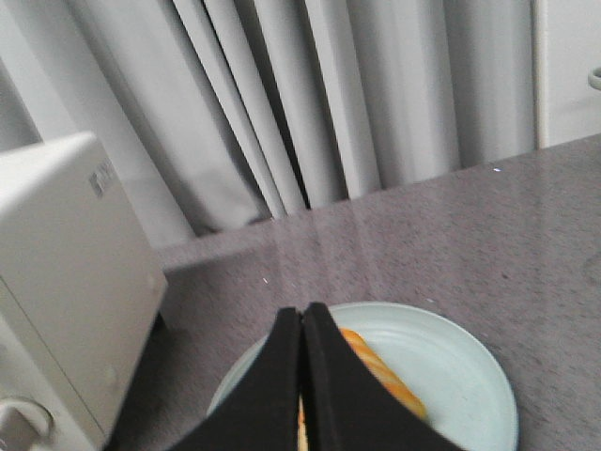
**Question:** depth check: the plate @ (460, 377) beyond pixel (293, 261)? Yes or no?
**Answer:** no

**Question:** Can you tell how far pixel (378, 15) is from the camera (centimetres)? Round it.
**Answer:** 60

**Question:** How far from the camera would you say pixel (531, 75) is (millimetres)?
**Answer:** 585

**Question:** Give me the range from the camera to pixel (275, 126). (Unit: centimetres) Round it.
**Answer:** 61

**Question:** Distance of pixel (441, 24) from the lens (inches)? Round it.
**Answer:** 22

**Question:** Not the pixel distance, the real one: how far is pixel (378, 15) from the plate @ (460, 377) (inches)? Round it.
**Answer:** 18

